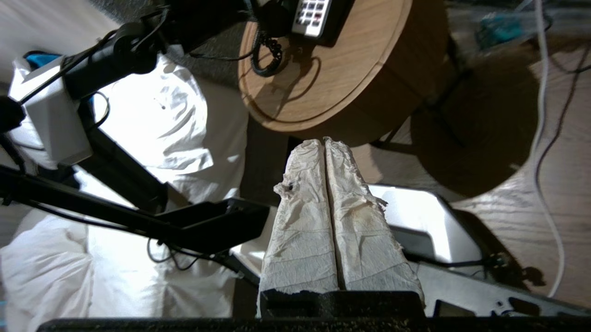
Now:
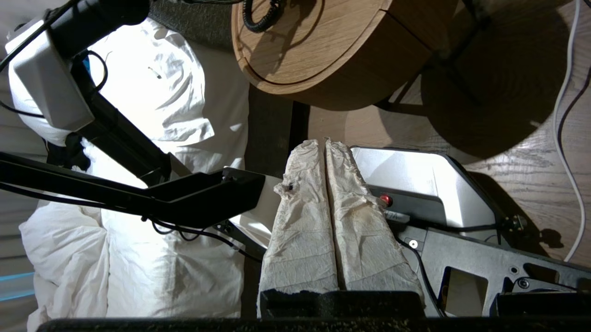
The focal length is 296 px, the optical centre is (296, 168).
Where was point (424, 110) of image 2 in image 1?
[413, 150]
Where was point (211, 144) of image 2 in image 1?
[209, 174]
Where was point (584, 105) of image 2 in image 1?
[557, 151]
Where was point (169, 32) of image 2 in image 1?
[177, 67]
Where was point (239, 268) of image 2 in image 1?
[228, 299]
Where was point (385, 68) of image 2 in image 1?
[380, 112]
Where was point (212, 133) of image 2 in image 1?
[211, 163]
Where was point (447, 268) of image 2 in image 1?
[437, 301]
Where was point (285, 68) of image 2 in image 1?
[289, 107]
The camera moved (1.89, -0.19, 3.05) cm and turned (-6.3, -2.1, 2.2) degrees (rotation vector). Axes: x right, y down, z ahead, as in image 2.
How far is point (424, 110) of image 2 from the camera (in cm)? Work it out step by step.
Match in image 1: (413, 150)
Lens distortion: small
Without the rotation = (413, 150) rotated by (6.3, 2.1, -2.2) degrees = (426, 112)
Disparity in x = 426 - 424 = 2 px, too small to triangulate
Depth ~ 93.8 cm
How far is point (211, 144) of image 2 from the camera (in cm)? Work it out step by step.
Match in image 1: (209, 174)
Lens distortion: small
Without the rotation = (209, 174) rotated by (6.3, 2.1, -2.2) degrees = (220, 145)
Disparity in x = 220 - 211 = 9 px, too small to triangulate
Depth ~ 91.8 cm
